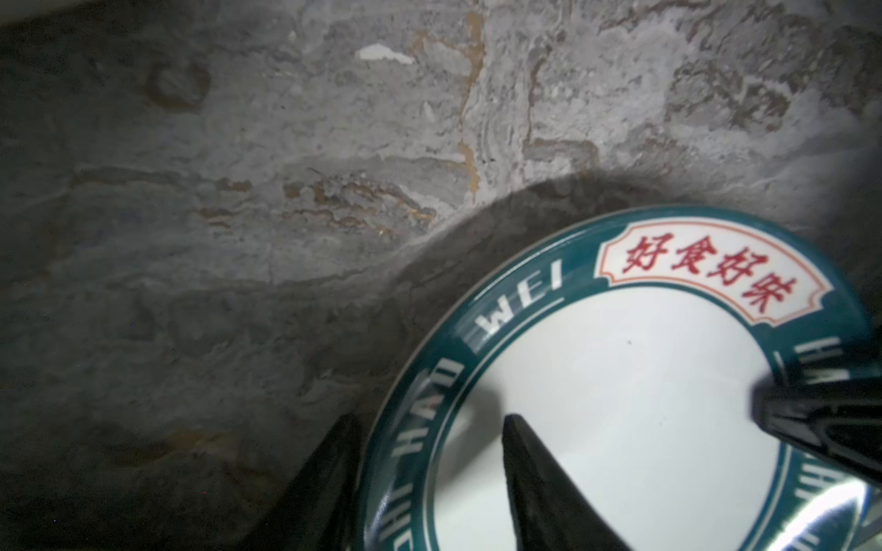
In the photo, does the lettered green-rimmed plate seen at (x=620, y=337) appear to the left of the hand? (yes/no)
no
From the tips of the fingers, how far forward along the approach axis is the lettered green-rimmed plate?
2.0 cm
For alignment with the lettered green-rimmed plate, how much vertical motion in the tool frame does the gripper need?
up: 2.0 cm
